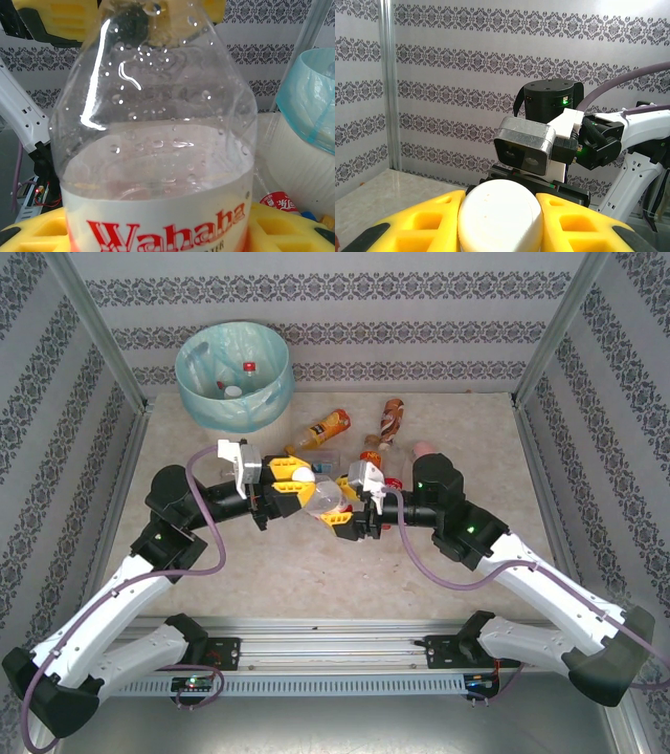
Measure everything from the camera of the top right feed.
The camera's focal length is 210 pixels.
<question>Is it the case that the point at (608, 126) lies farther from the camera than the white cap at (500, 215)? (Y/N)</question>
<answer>Y</answer>
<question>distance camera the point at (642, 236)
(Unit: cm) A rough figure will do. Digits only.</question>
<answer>62</answer>
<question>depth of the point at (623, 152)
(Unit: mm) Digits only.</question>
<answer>676</answer>
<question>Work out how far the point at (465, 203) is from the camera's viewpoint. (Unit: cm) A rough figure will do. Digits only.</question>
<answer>8</answer>
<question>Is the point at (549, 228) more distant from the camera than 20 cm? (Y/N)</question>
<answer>N</answer>
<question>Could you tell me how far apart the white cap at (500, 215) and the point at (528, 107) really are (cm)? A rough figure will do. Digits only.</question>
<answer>17</answer>
